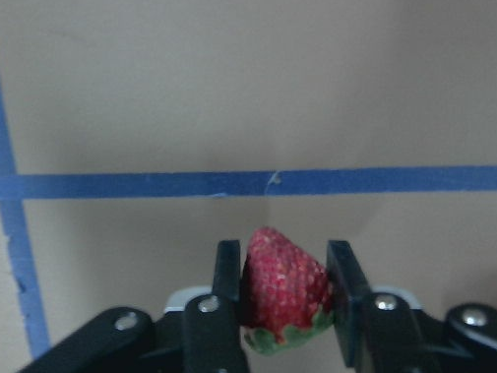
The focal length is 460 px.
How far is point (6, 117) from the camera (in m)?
0.162
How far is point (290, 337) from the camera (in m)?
0.134
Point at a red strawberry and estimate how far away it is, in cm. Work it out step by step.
Location: (282, 291)
Endpoints: (285, 237), (288, 347)
Span in the image = √((288 - 285)² + (347 - 237)²) = 110 px
Physical span ≈ 3.4 cm
Distance = focal length × physical span / span in the image = 460 × 3.4 / 110 = 14.2 cm
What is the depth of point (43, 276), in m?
0.182
